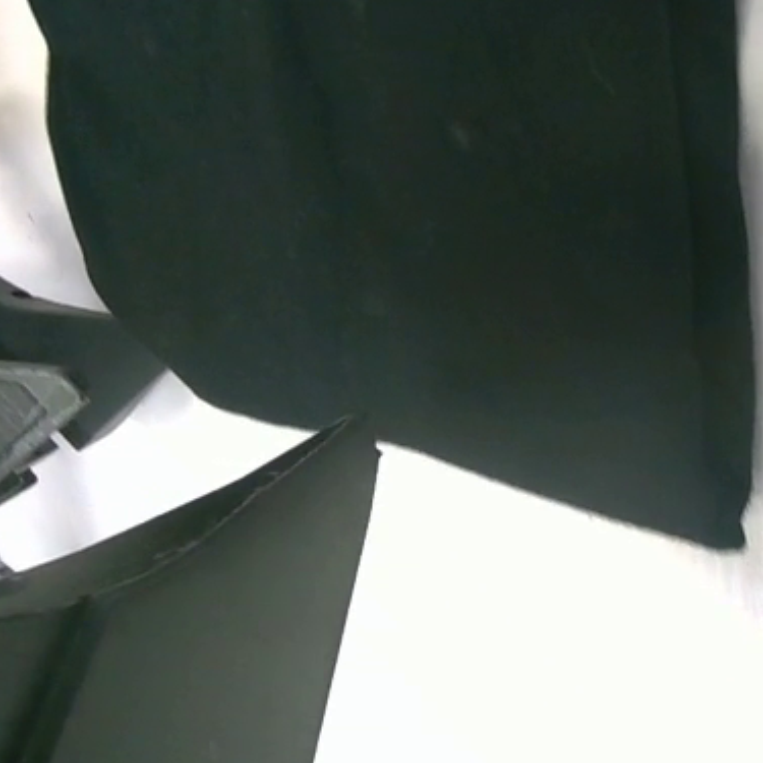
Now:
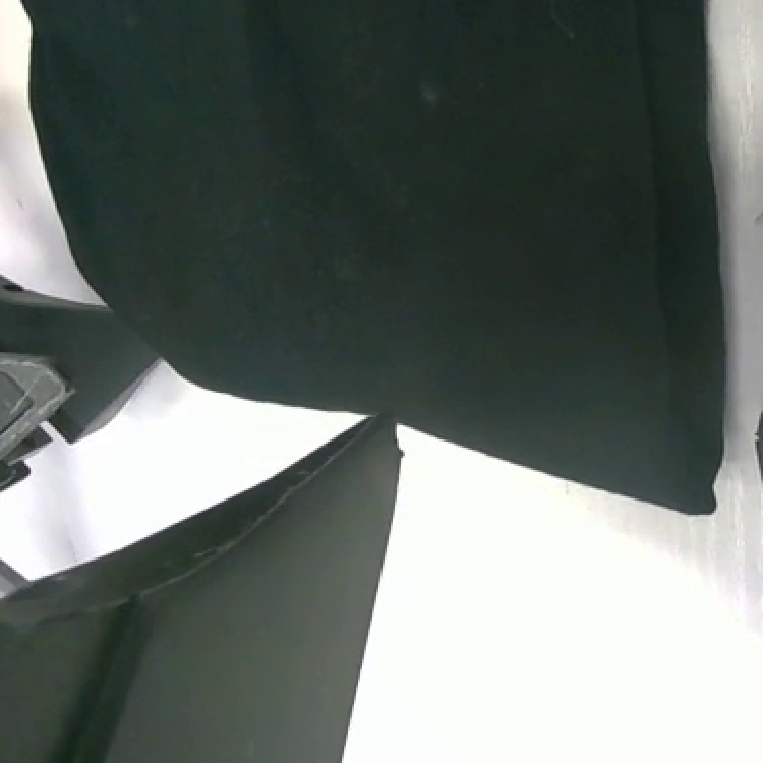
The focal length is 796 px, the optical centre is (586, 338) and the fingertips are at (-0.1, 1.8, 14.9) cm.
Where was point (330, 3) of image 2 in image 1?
[358, 39]
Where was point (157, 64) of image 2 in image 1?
[177, 87]
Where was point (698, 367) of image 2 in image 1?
[730, 398]
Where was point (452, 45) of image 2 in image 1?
[485, 90]
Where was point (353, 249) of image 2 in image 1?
[380, 284]
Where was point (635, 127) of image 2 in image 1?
[670, 172]
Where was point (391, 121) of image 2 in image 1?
[421, 160]
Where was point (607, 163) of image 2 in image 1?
[640, 207]
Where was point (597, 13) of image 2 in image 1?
[634, 65]
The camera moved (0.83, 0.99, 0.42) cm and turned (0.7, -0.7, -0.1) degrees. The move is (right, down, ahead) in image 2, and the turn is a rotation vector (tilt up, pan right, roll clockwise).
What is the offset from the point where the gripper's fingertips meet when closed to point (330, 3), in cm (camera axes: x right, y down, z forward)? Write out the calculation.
Same point in image 1: (358, 39)
Lens distortion: small
With the camera's turn undone = (358, 39) rotated by (-0.7, 0.7, 0.1) degrees = (370, 51)
Shift in y = 51 − 3 = 48 px
Pixels from centre = 51 − 338 = -287 px
Depth = (focal length × move down − pixels from centre × move ahead) / shift = (796 × 0.99 − (-287) × 0.42) / 48 = (788.04 − (-120.54)) / 48 = 908.58 / 48 = 18.9 cm
Right of the camera = (x − centre x) × depth / focal length = (330 − 586) × 18.9 / 796 = -6.1 cm
Down from the camera = (y − centre y) × depth / focal length = (3 − 338) × 18.9 / 796 = -8.0 cm
Offset = (right, down, depth) − fingertips = (-6.1, -8.0, 18.9) − (-0.1, 1.8, 14.9) = (-6.0, -9.8, 4.0) cm
Between the fingers? no
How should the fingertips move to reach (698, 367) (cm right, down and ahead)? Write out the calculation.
Same point in image 1: (730, 398)
Lens distortion: small
With the camera's turn undone = (730, 398) rotated by (-0.7, 0.7, 0.1) degrees = (740, 408)
Shift in x = 740 − 698 = 42 px
Pixels from centre = 740 − 586 = 154 px
Depth = (focal length × move right − pixels from centre × move ahead) / shift = (796 × 0.83 − 154 × 0.42) / 42 = (660.68 − 64.68) / 42 = 596 / 42 = 14.2 cm
Right of the camera = (x − centre x) × depth / focal length = (698 − 586) × 14.2 / 796 = 2.0 cm
Down from the camera = (y − centre y) × depth / focal length = (367 − 338) × 14.2 / 796 = 0.5 cm
Offset = (right, down, depth) − fingertips = (2.0, 0.5, 14.2) − (-0.1, 1.8, 14.9) = (2.1, -1.3, -0.7) cm
Between the fingers? maybe
